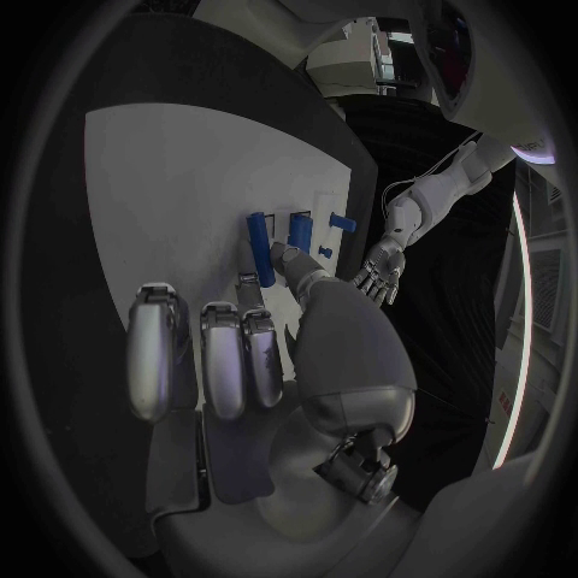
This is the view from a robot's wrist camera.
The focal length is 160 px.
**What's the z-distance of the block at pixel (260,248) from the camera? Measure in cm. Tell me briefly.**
Close to 13.1 cm.

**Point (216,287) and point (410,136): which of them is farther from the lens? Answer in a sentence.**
Point (410,136), it's more distant.

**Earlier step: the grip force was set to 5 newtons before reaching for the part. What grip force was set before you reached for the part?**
5 newtons

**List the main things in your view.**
Robot hand, second robot arm, blue pieces, pale surface, bright light strip

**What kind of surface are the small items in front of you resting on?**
They are on a pale, flat surface with a dark area around it.

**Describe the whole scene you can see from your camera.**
A metallic robot hand fills the foreground, reaching over a pale flat surface with several blue pieces near its fingertips. A second robot arm with an open hand extends in from the right against a dark background. The view is round and dark at the edges, with a bright strip of light on the right.

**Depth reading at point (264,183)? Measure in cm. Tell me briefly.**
13.6 cm or so.

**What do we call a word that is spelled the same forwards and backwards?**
A word that reads the same in both directions is called a palindrome.

